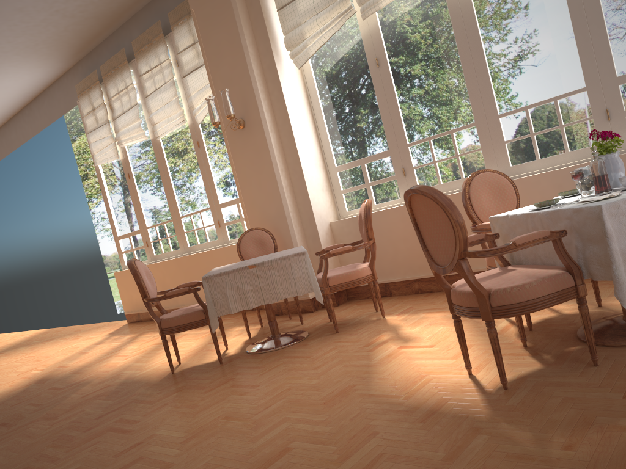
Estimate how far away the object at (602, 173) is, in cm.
248.6
